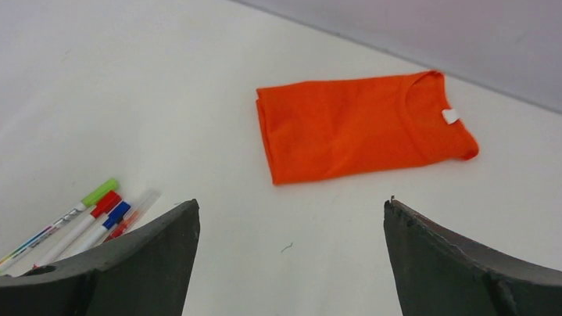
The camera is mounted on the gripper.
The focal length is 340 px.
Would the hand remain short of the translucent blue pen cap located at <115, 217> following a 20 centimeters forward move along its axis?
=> no
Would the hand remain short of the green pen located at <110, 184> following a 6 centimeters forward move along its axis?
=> yes
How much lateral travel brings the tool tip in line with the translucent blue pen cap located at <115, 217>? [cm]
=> 19.1 centimeters to the left
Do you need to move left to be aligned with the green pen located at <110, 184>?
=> yes
